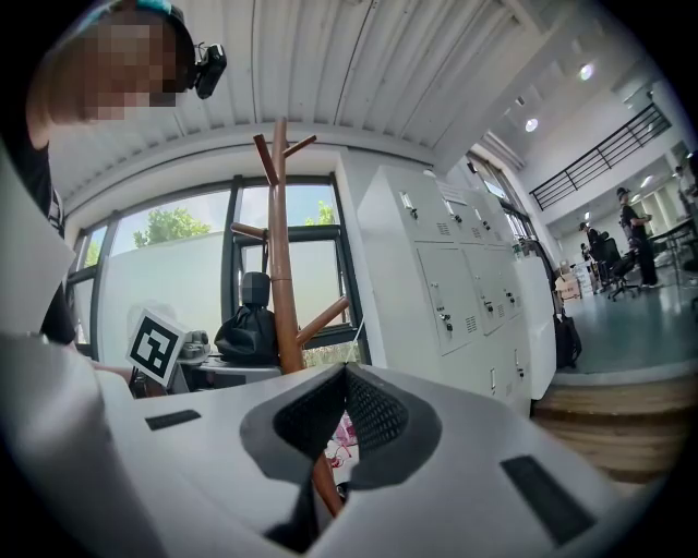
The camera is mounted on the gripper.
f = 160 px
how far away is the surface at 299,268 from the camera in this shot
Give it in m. 1.291
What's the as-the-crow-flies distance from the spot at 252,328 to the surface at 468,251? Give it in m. 0.891
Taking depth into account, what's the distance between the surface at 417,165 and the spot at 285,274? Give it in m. 2.056
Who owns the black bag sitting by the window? I can't tell from the photo.
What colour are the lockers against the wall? The lockers are white.
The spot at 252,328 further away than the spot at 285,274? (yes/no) no
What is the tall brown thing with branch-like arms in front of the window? It looks like a wooden coat rack.
